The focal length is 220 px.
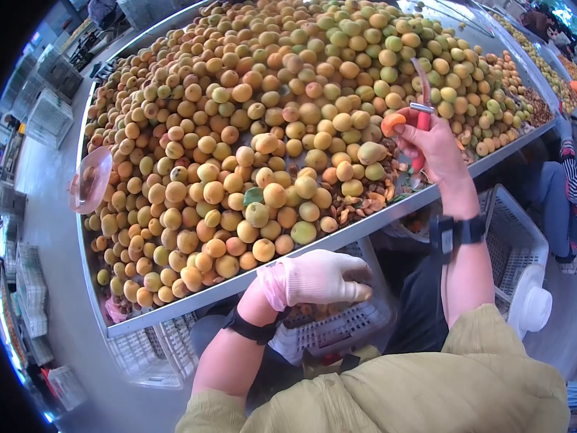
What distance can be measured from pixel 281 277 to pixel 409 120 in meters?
0.275

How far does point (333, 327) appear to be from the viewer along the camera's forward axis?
2.039 ft

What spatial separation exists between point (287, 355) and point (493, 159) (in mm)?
767

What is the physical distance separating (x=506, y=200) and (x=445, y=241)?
0.694 metres

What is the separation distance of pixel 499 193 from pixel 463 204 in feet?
1.939

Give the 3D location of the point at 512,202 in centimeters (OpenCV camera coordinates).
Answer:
(86.3, -6.0, 52.9)

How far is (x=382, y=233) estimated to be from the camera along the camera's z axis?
720 millimetres

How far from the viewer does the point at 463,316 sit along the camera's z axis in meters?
0.226

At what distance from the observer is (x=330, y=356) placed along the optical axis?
0.462m

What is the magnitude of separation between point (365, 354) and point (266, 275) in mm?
359

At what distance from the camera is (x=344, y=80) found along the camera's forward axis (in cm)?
44.0

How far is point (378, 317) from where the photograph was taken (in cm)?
54.7

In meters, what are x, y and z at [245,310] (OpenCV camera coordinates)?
(-0.055, 0.113, 0.251)

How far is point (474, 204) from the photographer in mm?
223

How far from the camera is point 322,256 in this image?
279 millimetres

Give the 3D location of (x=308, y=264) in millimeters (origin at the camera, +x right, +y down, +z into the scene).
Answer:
(23, 58, 265)

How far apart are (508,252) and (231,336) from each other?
1303mm

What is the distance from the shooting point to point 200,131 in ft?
1.362
